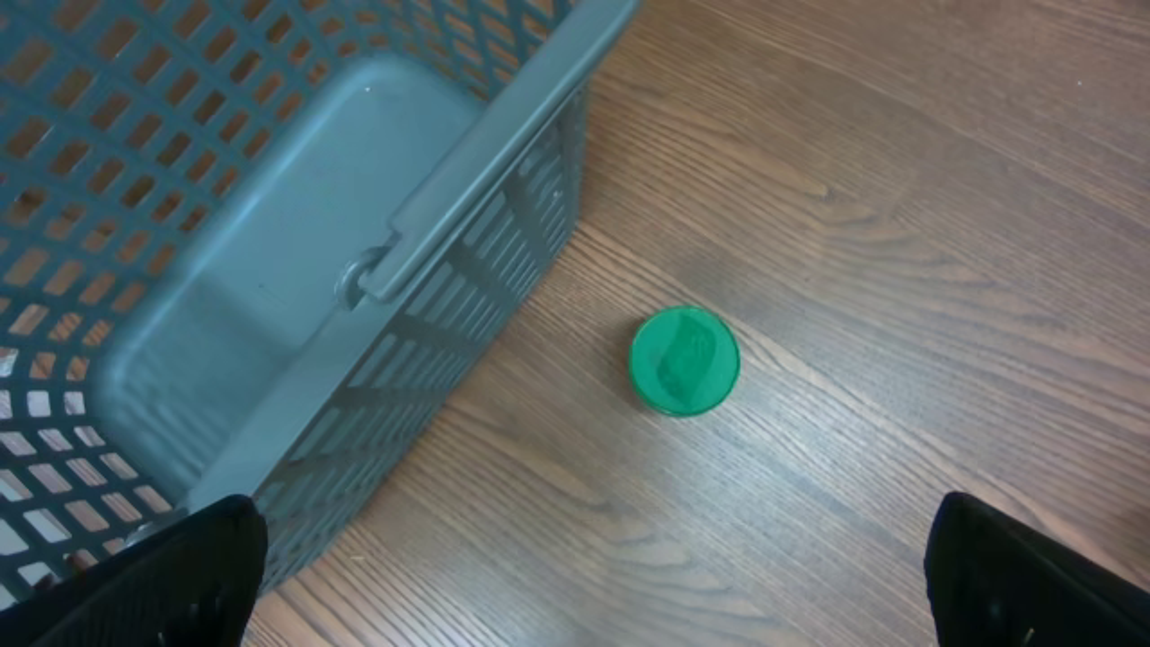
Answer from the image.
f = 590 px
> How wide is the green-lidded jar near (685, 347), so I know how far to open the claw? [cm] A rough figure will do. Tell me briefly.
The green-lidded jar near (685, 347) measures 6 centimeters across.
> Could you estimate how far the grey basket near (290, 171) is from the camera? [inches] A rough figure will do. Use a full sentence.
The distance from the camera to the grey basket near (290, 171) is 17 inches.
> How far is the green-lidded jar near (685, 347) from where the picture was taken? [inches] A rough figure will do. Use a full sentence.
Measured from the camera, the green-lidded jar near (685, 347) is 14 inches away.
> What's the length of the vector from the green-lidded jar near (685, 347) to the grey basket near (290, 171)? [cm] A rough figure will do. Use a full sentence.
Taking depth into account, the green-lidded jar near (685, 347) and the grey basket near (290, 171) are 33 centimeters apart.
